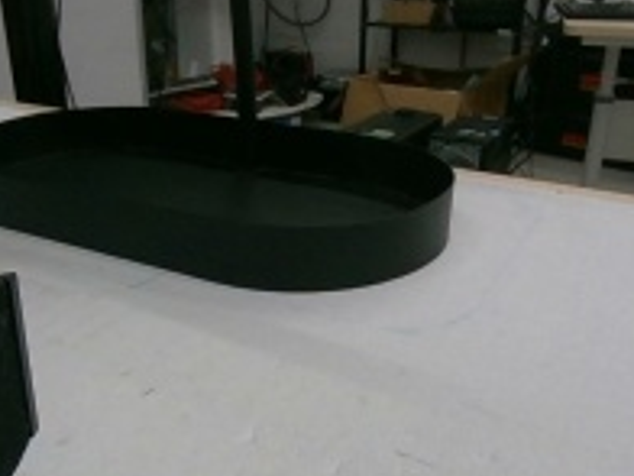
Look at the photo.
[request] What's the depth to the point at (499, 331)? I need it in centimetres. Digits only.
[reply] 26.8
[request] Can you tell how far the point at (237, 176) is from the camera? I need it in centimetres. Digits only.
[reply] 44.3
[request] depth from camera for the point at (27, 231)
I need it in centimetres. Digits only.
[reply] 35.3
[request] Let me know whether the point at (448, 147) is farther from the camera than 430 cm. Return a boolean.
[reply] False
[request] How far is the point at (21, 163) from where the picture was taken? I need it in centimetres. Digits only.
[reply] 45.6
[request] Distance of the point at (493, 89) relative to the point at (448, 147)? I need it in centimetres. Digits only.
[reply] 97.2
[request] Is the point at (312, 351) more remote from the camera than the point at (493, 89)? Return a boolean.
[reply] False
